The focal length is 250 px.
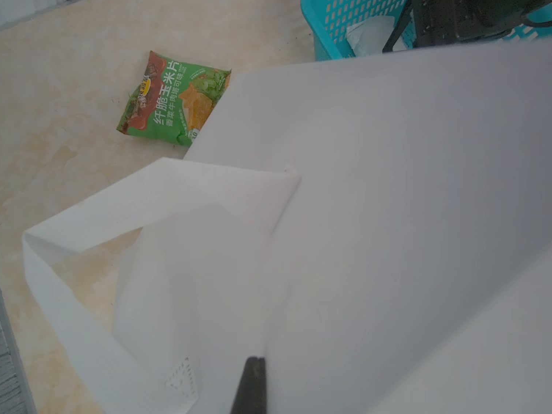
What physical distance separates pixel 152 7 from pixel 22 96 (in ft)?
0.83

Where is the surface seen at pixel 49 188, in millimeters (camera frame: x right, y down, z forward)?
(-355, -27, 360)

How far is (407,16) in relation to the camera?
0.30 m

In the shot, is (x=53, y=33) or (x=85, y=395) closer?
(x=85, y=395)

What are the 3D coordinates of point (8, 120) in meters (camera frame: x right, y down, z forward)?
(-0.429, -0.129, 0.372)

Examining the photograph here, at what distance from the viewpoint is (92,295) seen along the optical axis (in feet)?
1.12

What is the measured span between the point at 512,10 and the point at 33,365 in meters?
0.69

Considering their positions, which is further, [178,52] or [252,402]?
[178,52]

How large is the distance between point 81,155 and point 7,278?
206mm

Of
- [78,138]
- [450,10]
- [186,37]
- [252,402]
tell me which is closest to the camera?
[252,402]

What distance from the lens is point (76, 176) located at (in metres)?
0.37

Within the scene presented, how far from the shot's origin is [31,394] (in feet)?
1.03

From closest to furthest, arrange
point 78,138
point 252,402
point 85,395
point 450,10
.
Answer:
point 252,402
point 450,10
point 85,395
point 78,138

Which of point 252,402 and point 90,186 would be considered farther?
point 90,186

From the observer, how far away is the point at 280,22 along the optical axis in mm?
432

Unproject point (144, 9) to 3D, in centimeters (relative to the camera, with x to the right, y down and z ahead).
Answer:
(-22.2, -30.8, 41.9)

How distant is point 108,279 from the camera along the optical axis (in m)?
0.35

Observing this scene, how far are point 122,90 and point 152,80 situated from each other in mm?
75

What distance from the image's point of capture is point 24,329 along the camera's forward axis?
327 mm

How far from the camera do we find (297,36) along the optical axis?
1.413 ft

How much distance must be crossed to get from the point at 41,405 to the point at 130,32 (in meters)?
0.55

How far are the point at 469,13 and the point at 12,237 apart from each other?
0.63m

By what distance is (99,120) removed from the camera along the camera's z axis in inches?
15.09
